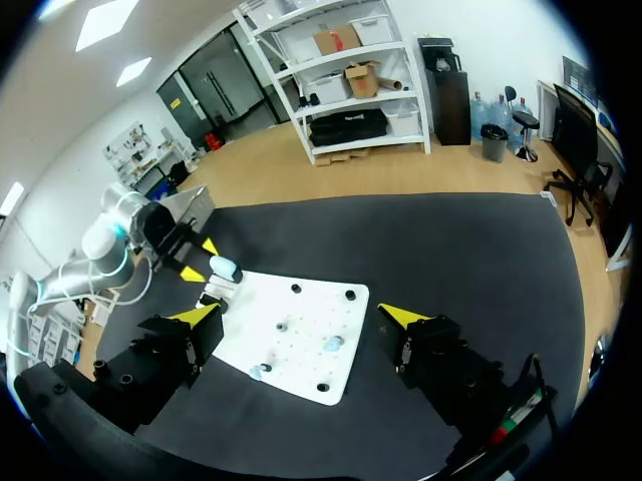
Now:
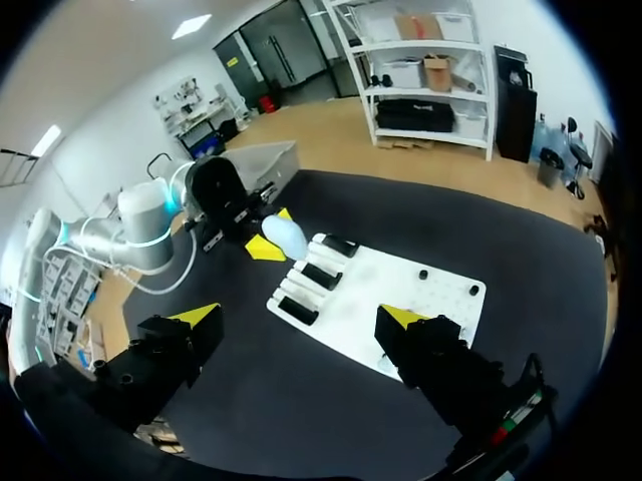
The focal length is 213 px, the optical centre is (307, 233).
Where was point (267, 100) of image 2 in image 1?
[212, 138]
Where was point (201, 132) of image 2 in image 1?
[152, 179]
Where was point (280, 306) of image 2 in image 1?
hidden
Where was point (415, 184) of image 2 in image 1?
[304, 202]
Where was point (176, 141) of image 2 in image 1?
[130, 191]
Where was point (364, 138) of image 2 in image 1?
[303, 160]
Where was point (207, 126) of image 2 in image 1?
[157, 172]
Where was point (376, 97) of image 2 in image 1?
[309, 117]
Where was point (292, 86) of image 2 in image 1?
[234, 120]
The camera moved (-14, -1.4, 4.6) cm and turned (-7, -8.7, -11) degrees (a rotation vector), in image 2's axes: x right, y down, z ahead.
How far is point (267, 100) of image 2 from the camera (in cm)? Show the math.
Match in image 1: (212, 138)
Lens distortion: too large to triangulate
Depth by eye ~ 385.3 cm
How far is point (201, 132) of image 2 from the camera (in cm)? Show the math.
Match in image 1: (152, 179)
Lens distortion: too large to triangulate
Depth by eye ~ 346.7 cm
